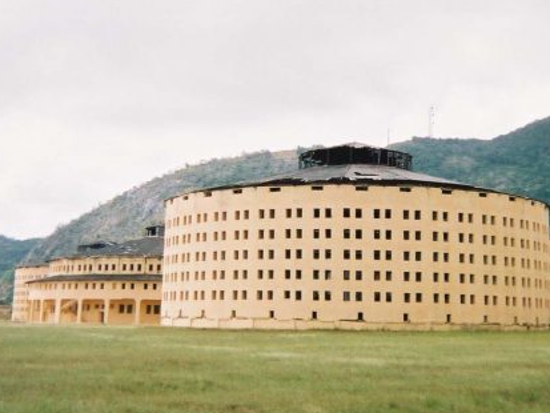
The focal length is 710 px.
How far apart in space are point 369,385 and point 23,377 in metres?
9.18

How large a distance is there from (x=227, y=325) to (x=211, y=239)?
9.11 metres

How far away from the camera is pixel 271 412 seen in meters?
13.8

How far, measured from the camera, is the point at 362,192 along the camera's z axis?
63.9 m

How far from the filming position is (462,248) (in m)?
64.8

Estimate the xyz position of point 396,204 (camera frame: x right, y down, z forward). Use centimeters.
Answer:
(1092, -16, 6383)

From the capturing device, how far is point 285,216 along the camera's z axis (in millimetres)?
64880

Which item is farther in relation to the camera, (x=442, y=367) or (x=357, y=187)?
(x=357, y=187)

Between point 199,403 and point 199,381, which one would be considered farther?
point 199,381

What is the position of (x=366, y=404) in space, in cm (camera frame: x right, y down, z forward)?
(192, 414, 1476)

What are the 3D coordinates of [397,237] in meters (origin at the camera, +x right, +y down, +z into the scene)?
(10.97, 2.82, 63.36)

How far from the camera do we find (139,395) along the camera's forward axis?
53.0 ft

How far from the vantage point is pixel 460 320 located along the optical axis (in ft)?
205

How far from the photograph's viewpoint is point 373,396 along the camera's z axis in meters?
16.0

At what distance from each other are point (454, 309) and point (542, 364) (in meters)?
38.9

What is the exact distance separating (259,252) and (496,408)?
50.7m

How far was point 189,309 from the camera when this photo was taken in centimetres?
6948

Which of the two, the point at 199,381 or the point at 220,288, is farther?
the point at 220,288

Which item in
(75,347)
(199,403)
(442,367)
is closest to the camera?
(199,403)

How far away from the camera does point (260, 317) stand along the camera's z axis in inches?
2485

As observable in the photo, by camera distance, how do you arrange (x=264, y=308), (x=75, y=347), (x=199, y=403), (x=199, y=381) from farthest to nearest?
(x=264, y=308), (x=75, y=347), (x=199, y=381), (x=199, y=403)

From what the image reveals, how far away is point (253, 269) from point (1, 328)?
849 inches

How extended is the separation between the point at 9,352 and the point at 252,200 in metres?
39.6
